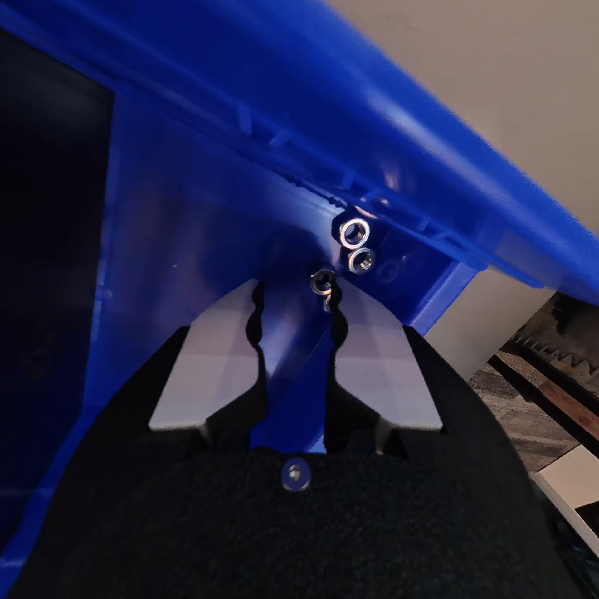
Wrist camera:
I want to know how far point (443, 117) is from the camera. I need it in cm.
2.8
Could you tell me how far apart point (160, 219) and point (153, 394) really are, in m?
0.086
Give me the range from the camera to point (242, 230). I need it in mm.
129
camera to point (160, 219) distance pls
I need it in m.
0.119
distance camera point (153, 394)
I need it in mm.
68
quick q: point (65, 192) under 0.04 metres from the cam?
no
